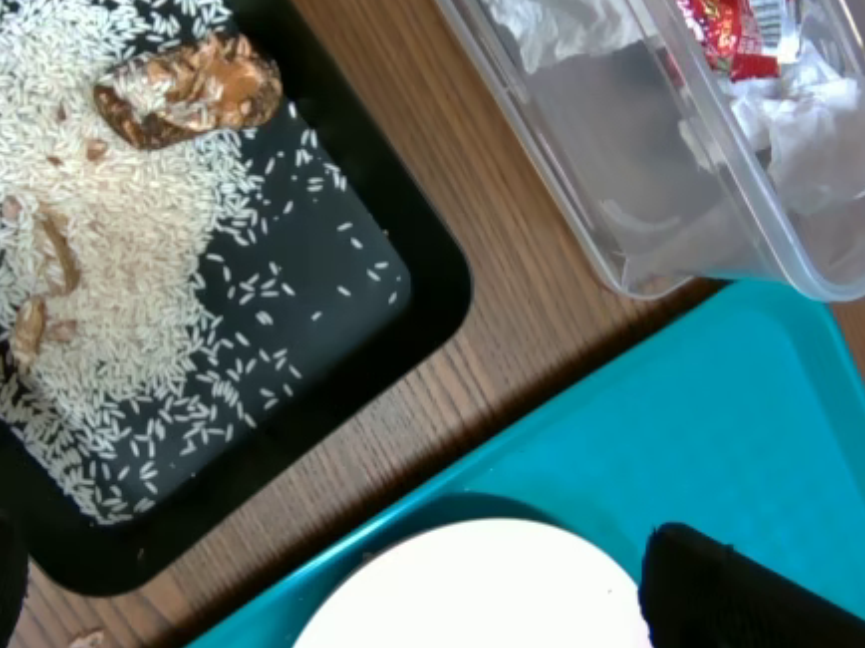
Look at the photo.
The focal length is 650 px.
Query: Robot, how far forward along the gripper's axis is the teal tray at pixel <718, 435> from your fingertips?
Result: 19.0 cm
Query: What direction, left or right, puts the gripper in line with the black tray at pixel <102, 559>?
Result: Left
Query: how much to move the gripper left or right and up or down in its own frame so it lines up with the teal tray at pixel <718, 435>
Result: Right by 18.9 cm / down by 11.9 cm
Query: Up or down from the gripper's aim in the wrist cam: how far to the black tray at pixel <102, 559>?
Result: Down by 11.5 cm
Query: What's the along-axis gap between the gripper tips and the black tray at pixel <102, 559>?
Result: 10.6 cm
